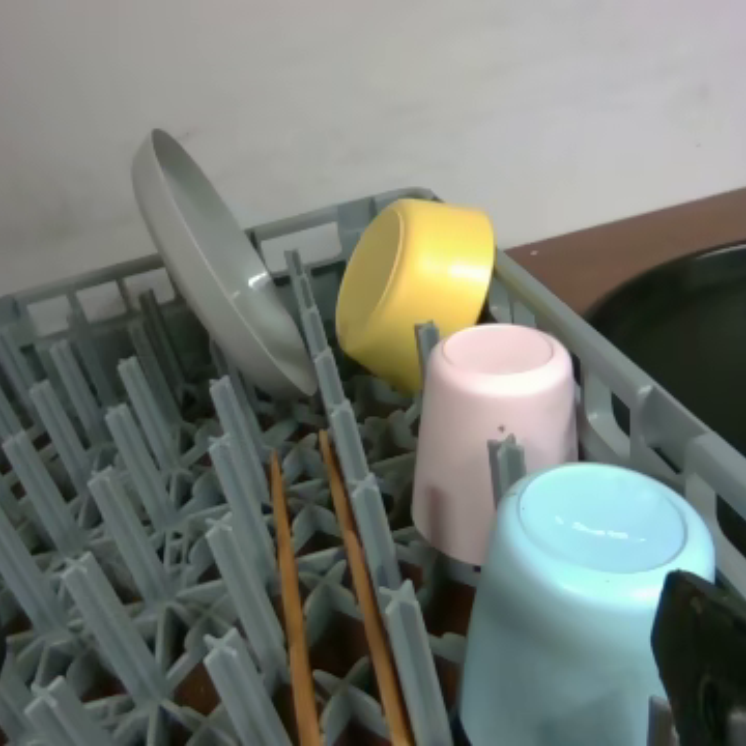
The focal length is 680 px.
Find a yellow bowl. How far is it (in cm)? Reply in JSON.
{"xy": [421, 260], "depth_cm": 35.5}
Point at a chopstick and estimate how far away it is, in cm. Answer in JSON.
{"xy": [301, 672], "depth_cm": 26.0}
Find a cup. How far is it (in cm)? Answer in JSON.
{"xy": [595, 531], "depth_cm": 18.1}
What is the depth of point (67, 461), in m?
0.397
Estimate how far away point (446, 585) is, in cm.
29.9
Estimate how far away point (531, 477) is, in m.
0.204
